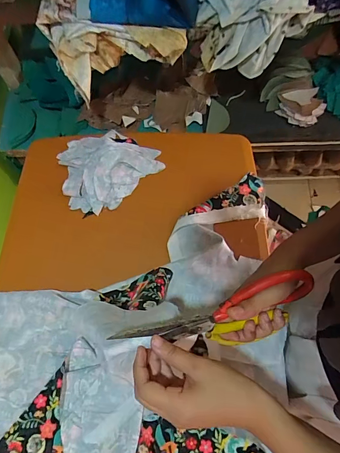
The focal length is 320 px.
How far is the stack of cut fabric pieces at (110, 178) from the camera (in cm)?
64.6
